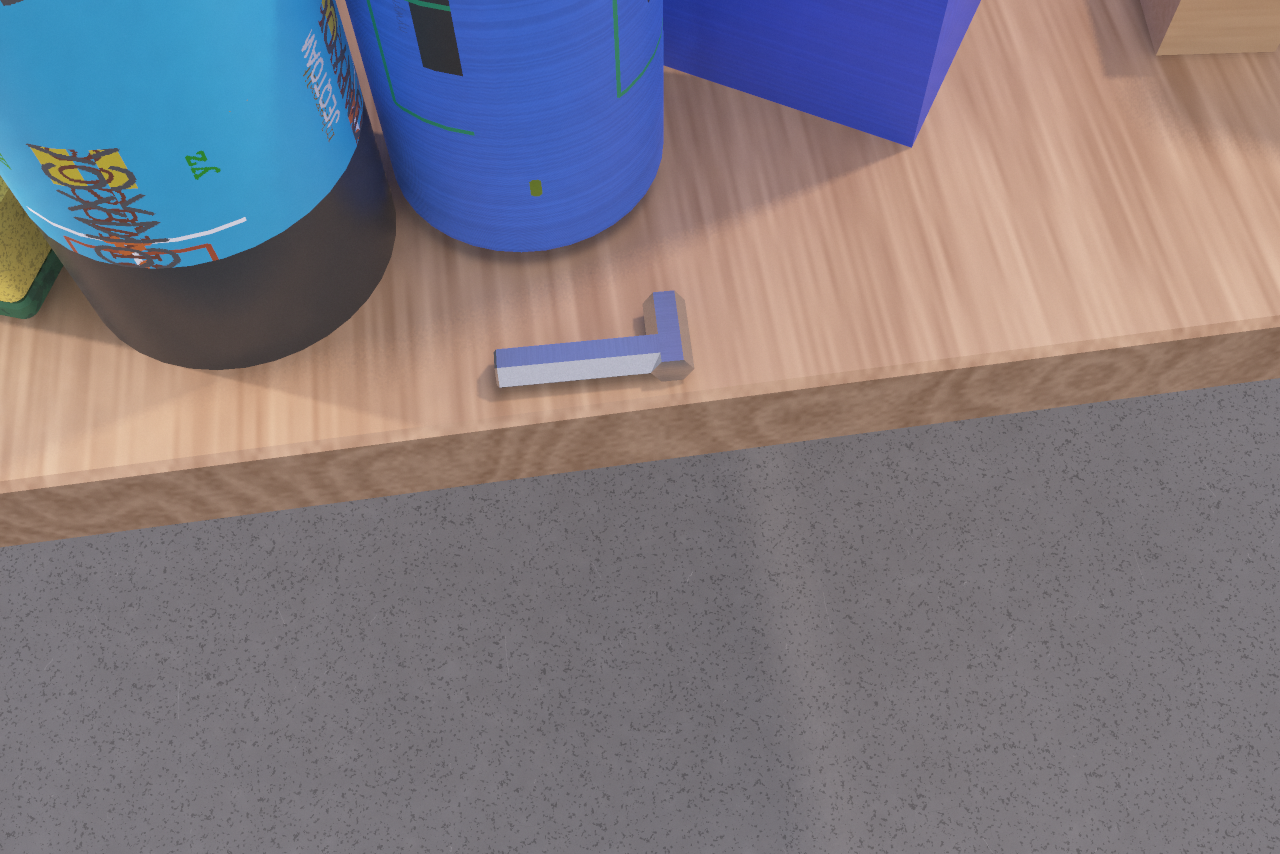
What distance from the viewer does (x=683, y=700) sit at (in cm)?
101.0

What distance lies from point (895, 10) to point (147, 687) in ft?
2.974

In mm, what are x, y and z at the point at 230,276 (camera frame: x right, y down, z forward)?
(-85, -31, 270)

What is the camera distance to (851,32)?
304 mm

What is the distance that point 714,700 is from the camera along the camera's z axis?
1010 mm

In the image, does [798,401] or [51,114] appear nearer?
[51,114]

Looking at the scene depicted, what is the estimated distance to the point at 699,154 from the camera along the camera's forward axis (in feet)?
1.073

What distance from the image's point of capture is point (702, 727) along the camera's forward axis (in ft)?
3.280

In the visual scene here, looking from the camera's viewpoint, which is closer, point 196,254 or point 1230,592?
point 196,254

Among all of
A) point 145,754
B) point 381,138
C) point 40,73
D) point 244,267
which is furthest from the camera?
point 145,754

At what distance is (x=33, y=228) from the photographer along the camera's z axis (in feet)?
0.980

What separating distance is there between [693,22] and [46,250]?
6.50 inches

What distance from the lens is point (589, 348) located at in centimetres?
29.0

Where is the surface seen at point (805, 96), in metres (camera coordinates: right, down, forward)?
(0.042, -0.084, 0.328)

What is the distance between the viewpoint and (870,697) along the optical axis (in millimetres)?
1009

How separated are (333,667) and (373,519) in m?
0.130

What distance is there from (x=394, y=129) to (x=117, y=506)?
0.354 feet
